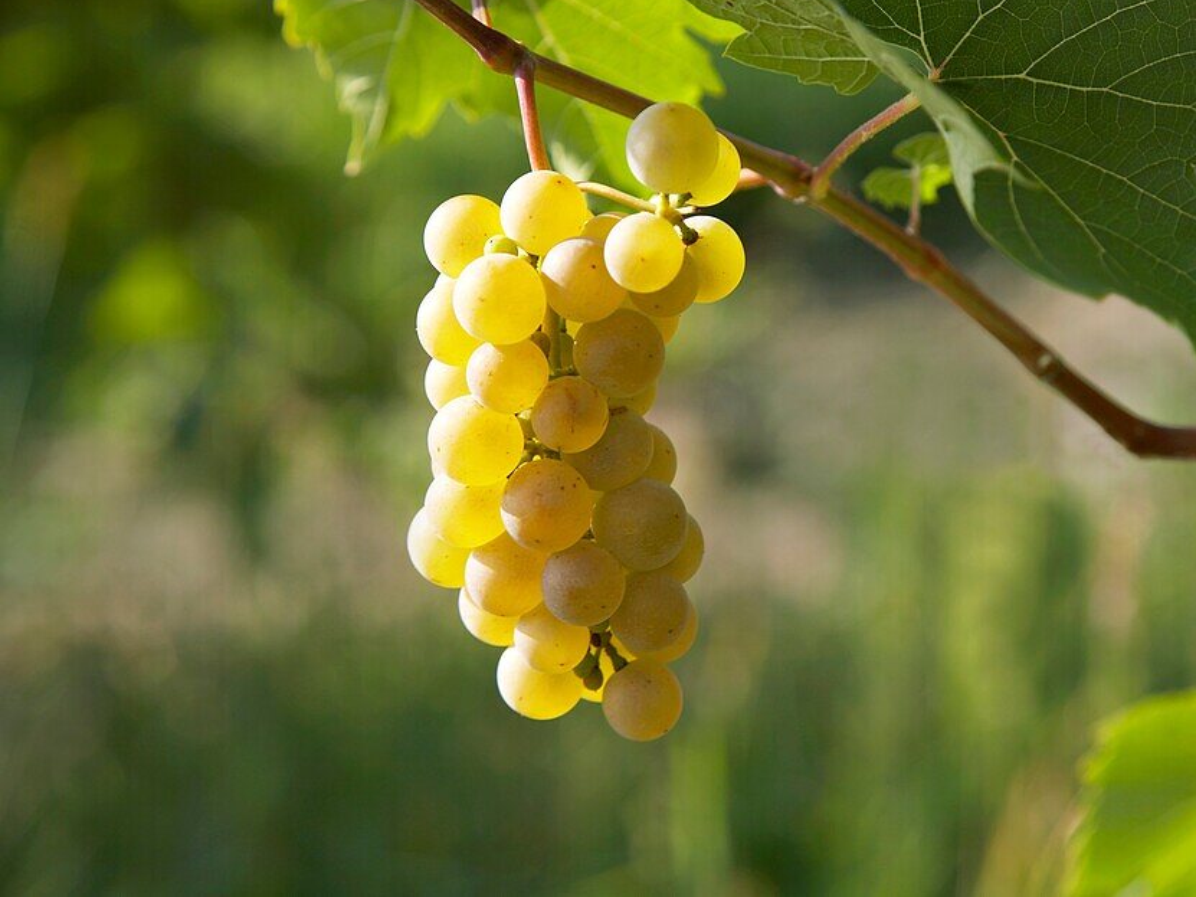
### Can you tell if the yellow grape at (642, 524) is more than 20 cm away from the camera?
Yes

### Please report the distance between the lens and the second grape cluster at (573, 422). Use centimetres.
35.3 cm

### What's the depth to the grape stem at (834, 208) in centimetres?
38.3 cm

